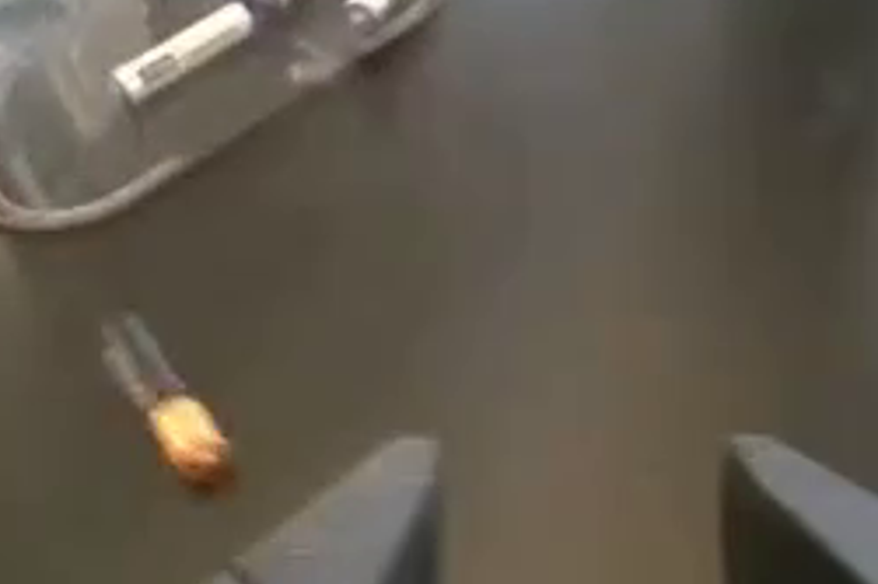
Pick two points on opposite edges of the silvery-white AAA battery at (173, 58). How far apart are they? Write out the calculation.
True size: about 4.2 cm
Edge pixels: (119, 91), (251, 12)
Size in pixels = sqrt((251 - 119)^2 + (91 - 12)^2) = 154 px
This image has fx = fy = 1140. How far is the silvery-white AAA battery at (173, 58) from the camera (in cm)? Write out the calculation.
Distance from the camera = focal length * true size / size in pixels = 1140 * 4.2 / 154 = 31.1 cm
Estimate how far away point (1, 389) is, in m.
0.25
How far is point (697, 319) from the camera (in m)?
0.24
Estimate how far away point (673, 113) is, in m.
0.29
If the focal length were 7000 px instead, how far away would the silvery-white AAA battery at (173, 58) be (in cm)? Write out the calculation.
Distance from the camera = focal length * true size / size in pixels = 7000 * 4.2 / 154 = 190.9 cm
